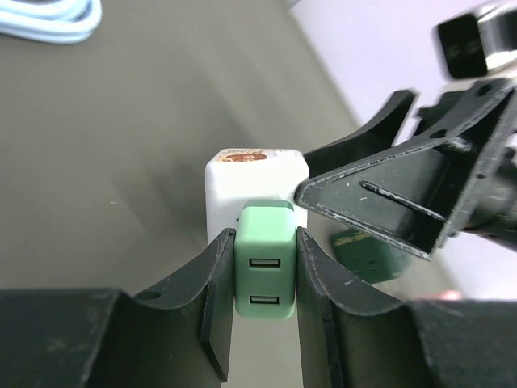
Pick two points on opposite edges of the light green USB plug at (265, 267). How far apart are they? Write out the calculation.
Physical size ≈ 5.5 cm
Edges: (265, 200), (265, 318)
Apparent size = 318 - 200 = 118 px
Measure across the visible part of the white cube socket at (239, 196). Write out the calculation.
Physical size ≈ 4.7 cm
Edges: (205, 196), (293, 196)
Apparent size = 293 - 205 = 88 px
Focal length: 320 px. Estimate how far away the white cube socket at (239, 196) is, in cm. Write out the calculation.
Depth = focal length * physical size / apparent size = 320 * 4.7 / 88 = 17.1 cm
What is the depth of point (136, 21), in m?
0.247
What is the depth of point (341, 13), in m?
0.533
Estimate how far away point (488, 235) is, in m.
0.213
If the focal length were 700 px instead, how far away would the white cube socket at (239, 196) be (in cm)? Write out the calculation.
Depth = focal length * physical size / apparent size = 700 * 4.7 / 88 = 37.4 cm
